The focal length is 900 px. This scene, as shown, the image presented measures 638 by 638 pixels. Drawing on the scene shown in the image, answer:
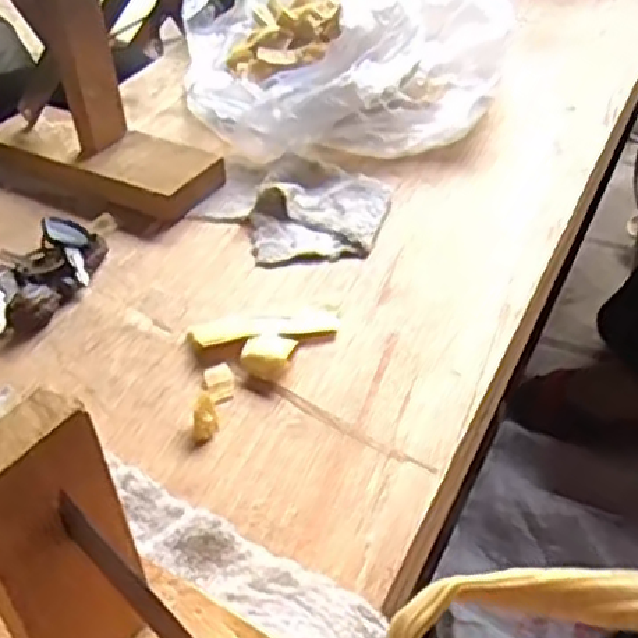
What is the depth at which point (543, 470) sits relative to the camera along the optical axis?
976 millimetres

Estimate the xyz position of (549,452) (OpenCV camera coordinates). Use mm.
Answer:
(253, 146, 998)

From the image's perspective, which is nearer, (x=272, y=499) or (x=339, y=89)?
(x=272, y=499)

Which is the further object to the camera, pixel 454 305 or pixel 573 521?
pixel 573 521

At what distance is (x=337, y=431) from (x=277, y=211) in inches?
7.51

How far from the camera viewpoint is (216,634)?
311mm

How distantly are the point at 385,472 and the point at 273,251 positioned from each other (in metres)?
0.18

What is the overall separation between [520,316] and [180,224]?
8.84 inches

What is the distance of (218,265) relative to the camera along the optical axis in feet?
1.76

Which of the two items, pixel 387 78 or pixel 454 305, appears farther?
pixel 387 78

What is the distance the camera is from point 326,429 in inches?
16.34

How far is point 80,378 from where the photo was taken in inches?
17.77

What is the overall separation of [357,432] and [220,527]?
0.270 feet

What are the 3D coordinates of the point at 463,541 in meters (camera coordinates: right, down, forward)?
(0.148, 0.228, 0.936)

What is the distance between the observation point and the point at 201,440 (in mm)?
413

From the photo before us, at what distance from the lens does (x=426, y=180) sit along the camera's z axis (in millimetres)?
604

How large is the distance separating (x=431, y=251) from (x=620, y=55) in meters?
0.37

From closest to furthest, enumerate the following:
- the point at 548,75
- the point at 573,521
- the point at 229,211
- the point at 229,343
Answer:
the point at 229,343
the point at 229,211
the point at 548,75
the point at 573,521

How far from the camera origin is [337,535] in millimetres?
369

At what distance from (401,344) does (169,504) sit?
0.15 metres

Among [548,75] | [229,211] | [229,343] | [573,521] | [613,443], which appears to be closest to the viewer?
[229,343]

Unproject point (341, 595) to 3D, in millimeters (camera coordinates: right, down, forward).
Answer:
(9, 104, 342)

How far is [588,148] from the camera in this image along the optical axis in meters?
0.62
